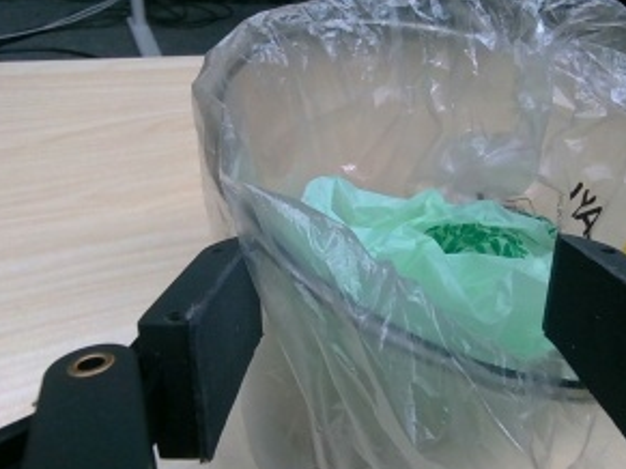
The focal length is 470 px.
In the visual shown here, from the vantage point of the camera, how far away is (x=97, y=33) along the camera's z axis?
1857 millimetres

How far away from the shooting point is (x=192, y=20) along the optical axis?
205.7 centimetres

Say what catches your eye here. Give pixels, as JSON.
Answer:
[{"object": "plastic liner", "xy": [467, 95]}, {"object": "bin", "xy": [381, 332]}]

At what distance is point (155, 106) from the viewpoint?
1.326ft

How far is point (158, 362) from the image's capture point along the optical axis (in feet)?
0.227

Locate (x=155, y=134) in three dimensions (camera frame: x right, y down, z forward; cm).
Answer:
(-12.1, -7.8, 37.9)

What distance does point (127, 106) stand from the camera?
39.9 centimetres

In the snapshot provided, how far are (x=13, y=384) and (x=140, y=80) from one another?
0.925ft

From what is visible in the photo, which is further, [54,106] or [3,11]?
[3,11]

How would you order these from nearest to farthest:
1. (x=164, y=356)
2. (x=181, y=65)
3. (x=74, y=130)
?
1. (x=164, y=356)
2. (x=74, y=130)
3. (x=181, y=65)

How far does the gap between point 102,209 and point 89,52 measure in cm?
169.6

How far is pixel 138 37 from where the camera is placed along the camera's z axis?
1.846m

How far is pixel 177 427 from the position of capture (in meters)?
0.070

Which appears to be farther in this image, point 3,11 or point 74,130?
point 3,11

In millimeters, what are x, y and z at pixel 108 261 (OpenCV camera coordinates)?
(-119, 16, 290)

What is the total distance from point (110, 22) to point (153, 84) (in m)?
1.776

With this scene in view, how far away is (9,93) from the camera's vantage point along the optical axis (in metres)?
0.389
